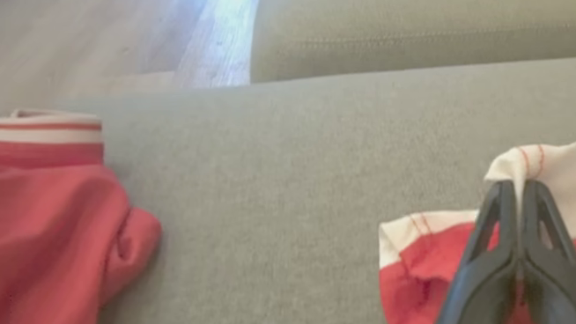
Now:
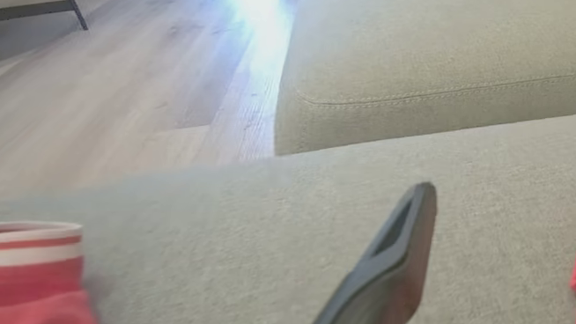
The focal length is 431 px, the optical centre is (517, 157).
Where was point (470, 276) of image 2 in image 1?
[437, 167]
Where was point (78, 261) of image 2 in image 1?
[100, 146]
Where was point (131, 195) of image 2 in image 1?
[134, 104]
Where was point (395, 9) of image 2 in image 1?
out of view
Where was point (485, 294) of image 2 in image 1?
[448, 179]
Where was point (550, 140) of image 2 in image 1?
[508, 75]
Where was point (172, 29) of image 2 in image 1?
out of view
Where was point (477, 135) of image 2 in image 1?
[445, 69]
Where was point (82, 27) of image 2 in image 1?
out of view
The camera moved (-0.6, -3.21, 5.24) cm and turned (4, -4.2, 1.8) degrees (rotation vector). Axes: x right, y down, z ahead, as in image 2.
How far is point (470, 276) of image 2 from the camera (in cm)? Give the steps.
Same point in image 1: (437, 167)
Lens distortion: small
Corrected for the turn = (437, 167) rotated by (-4, 4.2, -1.8) degrees = (470, 199)
Disparity in y = 199 − 276 = -77 px
Pixels from centre = 199 − 157 = 42 px
Depth = (focal length × move down − pixels from centre × move ahead) ÷ disparity = (431 × (-3.21) − 42 × 5.24) ÷ (-77) = (-1383.51 − 220.08) ÷ (-77) = -1603.59 ÷ (-77) = 20.8 cm
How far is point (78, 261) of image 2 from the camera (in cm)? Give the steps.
Same point in image 1: (100, 146)
Lens distortion: too large to triangulate
Depth by eye ≈ 19.4 cm
